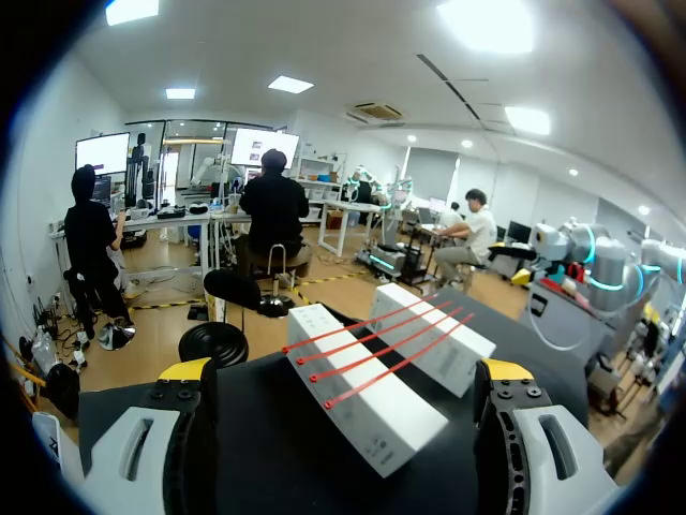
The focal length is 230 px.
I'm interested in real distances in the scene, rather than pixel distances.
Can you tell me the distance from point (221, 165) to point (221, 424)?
2854mm

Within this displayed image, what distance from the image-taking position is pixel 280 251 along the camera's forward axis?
1.508 meters

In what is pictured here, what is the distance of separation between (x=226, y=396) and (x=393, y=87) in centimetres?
352.6

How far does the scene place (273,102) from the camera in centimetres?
348.3

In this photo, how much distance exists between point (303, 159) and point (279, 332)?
3876 mm

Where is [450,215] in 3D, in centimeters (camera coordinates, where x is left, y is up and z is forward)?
(-218.0, 107.1, 441.5)

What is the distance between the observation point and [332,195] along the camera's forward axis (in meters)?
5.080

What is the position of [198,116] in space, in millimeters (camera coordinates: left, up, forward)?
(3538, 3528, 3621)

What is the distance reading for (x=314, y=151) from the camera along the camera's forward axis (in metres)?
4.446

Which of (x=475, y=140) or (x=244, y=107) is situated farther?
(x=244, y=107)

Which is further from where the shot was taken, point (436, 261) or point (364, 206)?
point (364, 206)

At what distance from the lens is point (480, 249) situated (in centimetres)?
203.9

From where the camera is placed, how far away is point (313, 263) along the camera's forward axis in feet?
9.713

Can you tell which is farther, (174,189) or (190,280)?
(174,189)

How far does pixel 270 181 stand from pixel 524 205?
16.010 feet

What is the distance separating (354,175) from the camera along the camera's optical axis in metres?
2.792

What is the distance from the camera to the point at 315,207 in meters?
4.969

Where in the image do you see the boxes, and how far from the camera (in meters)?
[370,391], 0.231 meters
